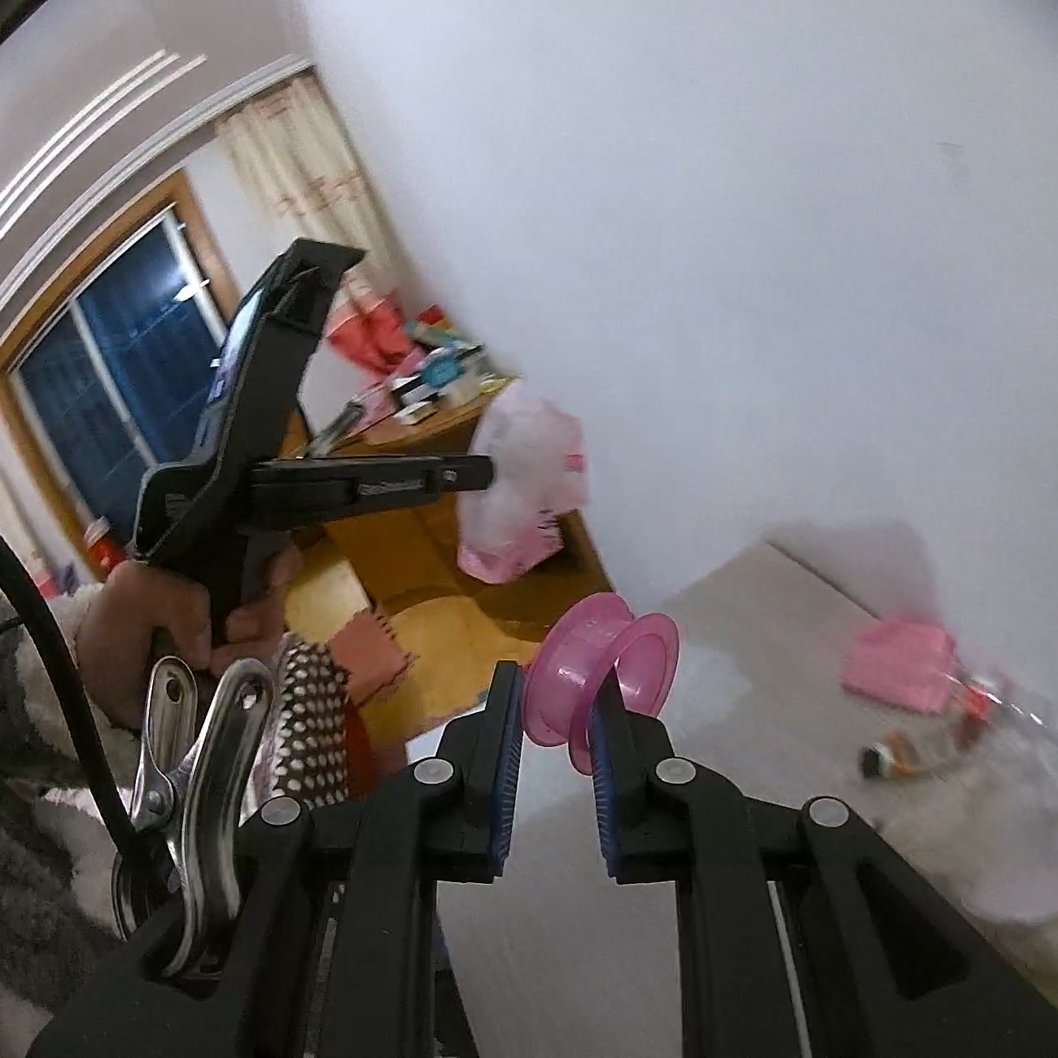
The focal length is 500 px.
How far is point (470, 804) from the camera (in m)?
0.076
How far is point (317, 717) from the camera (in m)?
1.126
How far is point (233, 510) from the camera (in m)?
0.133
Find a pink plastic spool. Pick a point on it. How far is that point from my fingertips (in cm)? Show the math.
Where the fingertips would meet: at (562, 684), depth ≈ 12.9 cm
Pink plastic spool: at (599, 678), depth ≈ 11.3 cm
Forward = object depth - fingertip depth = 11.3 - 12.9 = -1.6 cm
Right of the fingertips ≈ 0.8 cm
Down from the fingertips ≈ -0.6 cm
Total distance = √(forward² + right² + down²) = √((-1.6)² + 0.8² + (-0.6)²) = 1.9 cm
